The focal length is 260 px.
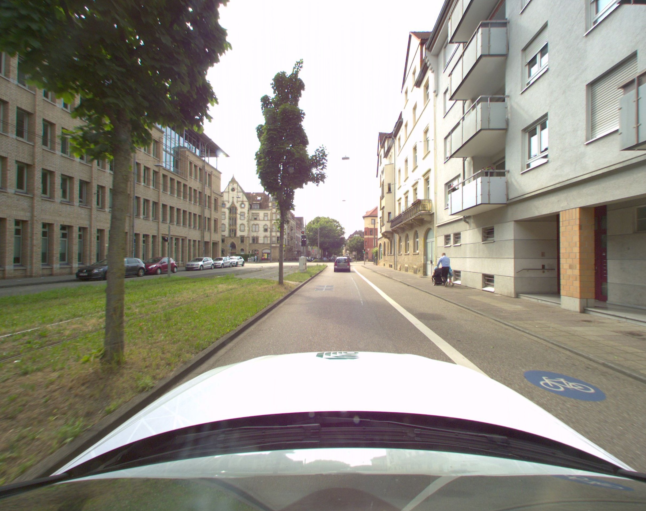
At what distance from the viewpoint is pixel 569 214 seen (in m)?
6.97

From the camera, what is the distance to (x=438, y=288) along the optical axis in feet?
40.4

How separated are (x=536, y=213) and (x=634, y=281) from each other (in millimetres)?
2889

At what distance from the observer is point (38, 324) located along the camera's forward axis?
235 inches

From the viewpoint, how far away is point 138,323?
18.8 ft

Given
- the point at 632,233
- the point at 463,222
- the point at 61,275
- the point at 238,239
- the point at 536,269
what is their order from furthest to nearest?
1. the point at 238,239
2. the point at 61,275
3. the point at 463,222
4. the point at 536,269
5. the point at 632,233

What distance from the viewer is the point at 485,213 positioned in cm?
1117

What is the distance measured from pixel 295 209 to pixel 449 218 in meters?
8.95

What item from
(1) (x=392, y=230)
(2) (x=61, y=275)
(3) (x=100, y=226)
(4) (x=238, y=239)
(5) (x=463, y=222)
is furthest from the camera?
(4) (x=238, y=239)

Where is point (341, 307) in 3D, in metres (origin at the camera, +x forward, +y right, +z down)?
(7.84, 0.57, 1.55)

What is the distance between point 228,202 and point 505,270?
79418 mm

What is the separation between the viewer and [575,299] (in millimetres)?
6817

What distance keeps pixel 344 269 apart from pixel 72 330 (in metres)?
22.5

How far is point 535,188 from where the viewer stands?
8.21m

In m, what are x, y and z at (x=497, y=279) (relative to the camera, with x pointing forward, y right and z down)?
(10.26, 7.11, 0.96)

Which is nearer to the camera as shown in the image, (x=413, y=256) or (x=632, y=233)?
(x=632, y=233)

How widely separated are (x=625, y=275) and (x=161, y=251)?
3491cm

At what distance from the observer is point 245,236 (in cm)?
7900

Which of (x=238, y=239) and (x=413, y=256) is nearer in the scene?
(x=413, y=256)

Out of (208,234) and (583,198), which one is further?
(208,234)

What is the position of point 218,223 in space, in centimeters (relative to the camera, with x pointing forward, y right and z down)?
(4240, -1665, -501)

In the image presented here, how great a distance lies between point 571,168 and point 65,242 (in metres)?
28.8

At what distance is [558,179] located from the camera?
288 inches
